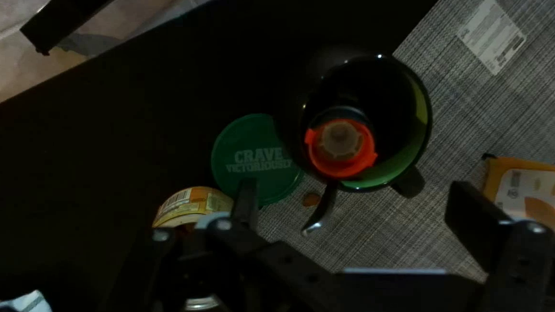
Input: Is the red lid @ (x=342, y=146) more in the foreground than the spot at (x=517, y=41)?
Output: yes
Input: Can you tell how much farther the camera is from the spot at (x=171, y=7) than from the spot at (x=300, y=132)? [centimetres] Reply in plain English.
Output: It's 76.1 cm farther away.
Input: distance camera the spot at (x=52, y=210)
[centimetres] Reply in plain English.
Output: 32.6 cm or so.
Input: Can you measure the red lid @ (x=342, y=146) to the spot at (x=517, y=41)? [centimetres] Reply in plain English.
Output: Around 26.2 cm, point to point.
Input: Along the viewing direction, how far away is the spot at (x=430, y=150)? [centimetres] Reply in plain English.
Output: I'd estimate 36.9 cm.
